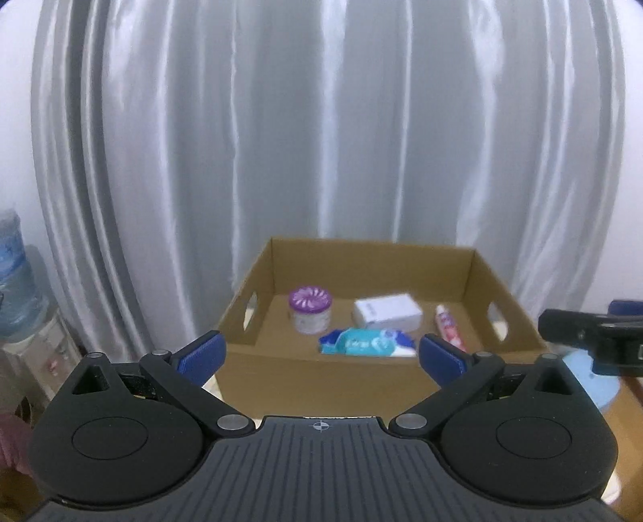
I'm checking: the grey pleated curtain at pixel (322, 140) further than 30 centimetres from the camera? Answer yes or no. yes
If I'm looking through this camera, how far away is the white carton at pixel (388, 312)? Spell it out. forty-two centimetres
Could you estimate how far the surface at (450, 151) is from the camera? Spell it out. forty-four centimetres
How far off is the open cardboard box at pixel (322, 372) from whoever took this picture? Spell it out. twenty-four centimetres
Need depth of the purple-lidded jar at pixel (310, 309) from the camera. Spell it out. forty centimetres
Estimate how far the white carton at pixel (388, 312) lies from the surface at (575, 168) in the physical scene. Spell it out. forty-nine centimetres
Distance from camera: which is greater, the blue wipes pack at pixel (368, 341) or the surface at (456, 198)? the surface at (456, 198)
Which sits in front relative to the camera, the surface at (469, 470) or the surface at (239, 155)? the surface at (469, 470)
